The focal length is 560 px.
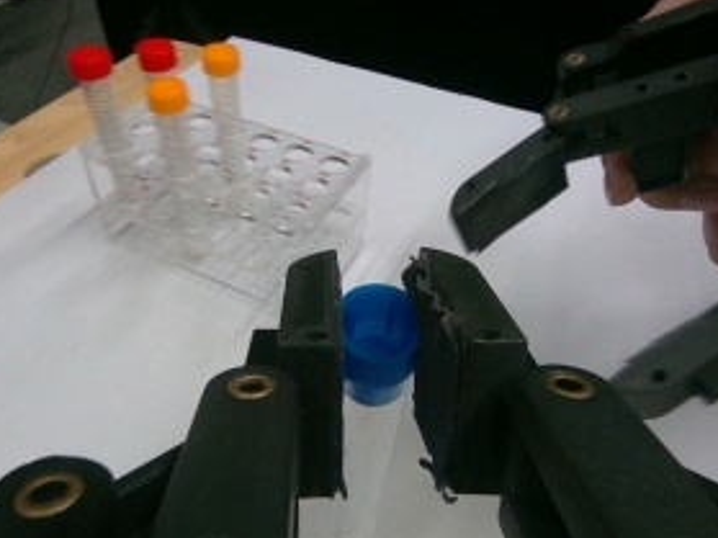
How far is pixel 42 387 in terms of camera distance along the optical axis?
0.946ft

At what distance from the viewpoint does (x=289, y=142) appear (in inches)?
13.40

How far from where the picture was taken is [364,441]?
0.122 m

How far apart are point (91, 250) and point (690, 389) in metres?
0.344

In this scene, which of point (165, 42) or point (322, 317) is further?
point (165, 42)

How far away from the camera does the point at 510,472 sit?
7.6cm

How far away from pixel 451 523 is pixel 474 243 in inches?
5.63

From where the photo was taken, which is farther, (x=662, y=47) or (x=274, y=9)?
(x=274, y=9)

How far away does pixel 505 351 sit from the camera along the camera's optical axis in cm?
7.5

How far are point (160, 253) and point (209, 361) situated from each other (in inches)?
3.74

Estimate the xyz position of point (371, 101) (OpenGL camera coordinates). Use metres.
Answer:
(0.011, 0.153, -0.515)

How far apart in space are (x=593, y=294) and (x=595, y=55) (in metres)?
0.208

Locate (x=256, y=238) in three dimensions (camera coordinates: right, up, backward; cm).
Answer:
(-5.8, 1.7, -30.9)

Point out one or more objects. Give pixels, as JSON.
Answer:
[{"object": "clear tube", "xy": [377, 341]}]

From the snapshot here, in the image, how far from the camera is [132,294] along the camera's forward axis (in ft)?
1.110

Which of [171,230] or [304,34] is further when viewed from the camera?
[304,34]

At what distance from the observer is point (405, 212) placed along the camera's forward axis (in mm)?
411

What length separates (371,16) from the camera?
1.076 metres
